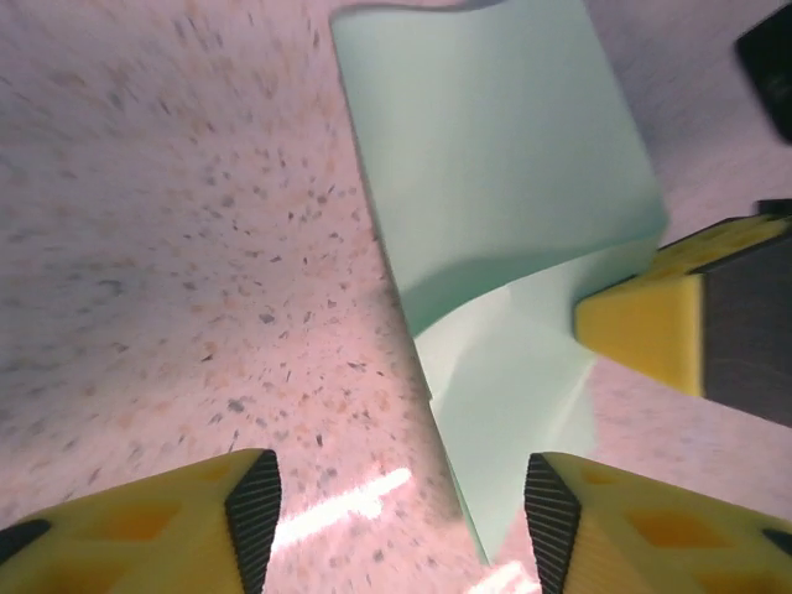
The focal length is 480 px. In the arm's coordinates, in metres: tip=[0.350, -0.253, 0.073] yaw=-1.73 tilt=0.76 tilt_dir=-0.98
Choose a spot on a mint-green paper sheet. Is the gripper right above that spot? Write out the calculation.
Mint-green paper sheet: pixel (515, 194)
Spot straight below the gripper: (284, 413)
Error right in the picture ≈ 0.084 m
Error up in the picture ≈ 0.073 m
Picture right, in the arm's axes = (cos(yaw), sin(yaw)) = (cos(-1.73), sin(-1.73)) = (-0.159, -0.987)
Picture up, in the arm's axes = (-sin(yaw), cos(yaw)) = (0.987, -0.159)
Move = error right * picture right + error up * picture up = 0.084 * (-0.159, -0.987) + 0.073 * (0.987, -0.159) = (0.059, -0.095) m
New position = tip + move = (0.350, -0.253) + (0.059, -0.095) = (0.409, -0.348) m
Distance to move = sqrt(0.059^2 + (-0.095)^2) = 0.112 m
Lined up (within 0.02 m)? 0.112 >= 0.02, so no
